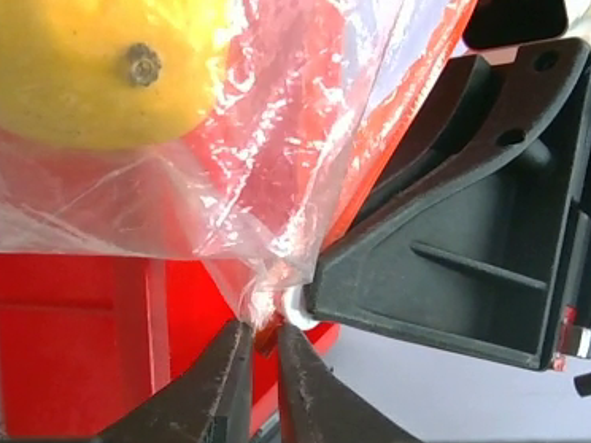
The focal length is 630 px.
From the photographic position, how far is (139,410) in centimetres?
8.8

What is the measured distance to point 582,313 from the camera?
0.189 meters

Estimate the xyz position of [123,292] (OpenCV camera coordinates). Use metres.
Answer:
(-0.054, 0.022, 0.191)

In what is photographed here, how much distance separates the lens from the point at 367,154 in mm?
141

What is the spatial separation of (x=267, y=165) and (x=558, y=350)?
11.2cm

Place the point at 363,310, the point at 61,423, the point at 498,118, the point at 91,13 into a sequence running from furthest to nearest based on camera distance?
the point at 61,423 → the point at 498,118 → the point at 363,310 → the point at 91,13

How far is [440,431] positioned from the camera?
750 mm

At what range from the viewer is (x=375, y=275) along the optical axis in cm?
15.5

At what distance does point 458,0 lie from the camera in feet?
0.465

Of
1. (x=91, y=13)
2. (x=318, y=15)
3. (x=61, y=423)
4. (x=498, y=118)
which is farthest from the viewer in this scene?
(x=61, y=423)

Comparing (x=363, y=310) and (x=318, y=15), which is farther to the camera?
(x=363, y=310)

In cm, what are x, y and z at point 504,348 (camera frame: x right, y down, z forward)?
(5.8, 3.5, 17.3)

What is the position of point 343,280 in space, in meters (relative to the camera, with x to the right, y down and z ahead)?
(0.011, 0.014, 0.147)

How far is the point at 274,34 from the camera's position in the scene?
115 millimetres

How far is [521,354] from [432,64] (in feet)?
0.281

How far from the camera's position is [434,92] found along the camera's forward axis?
21.6cm

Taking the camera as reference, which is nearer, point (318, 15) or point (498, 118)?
point (318, 15)

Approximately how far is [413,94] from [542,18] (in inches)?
4.42

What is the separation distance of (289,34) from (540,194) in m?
0.108

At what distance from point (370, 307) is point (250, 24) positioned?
7.5 cm

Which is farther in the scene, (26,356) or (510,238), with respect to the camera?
(26,356)

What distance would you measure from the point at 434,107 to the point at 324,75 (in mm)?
96

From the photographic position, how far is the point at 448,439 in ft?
2.453
